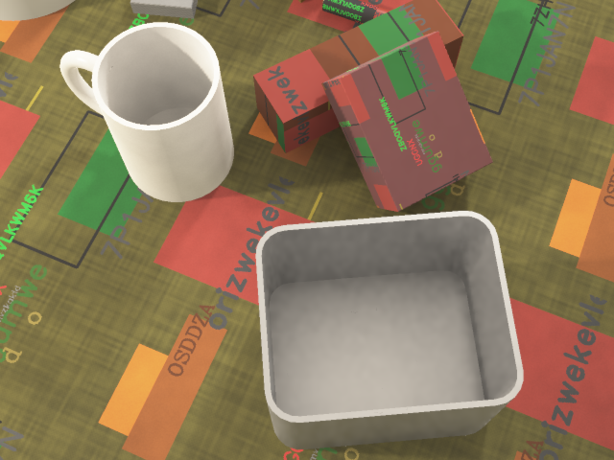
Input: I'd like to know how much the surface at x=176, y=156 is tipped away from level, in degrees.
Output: approximately 90 deg
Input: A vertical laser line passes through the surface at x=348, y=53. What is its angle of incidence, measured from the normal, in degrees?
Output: approximately 0 deg
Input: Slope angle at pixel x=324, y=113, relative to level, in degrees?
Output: approximately 90 deg
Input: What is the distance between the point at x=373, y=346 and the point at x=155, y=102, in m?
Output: approximately 0.209 meters
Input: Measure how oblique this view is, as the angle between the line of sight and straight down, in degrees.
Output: approximately 23 deg
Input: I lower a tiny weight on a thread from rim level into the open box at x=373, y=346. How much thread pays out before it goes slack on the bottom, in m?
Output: approximately 0.081 meters
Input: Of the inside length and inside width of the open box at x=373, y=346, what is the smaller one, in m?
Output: approximately 0.095 meters
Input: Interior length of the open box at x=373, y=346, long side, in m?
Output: approximately 0.118 meters
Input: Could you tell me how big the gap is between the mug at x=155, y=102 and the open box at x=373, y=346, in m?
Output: approximately 0.075 meters
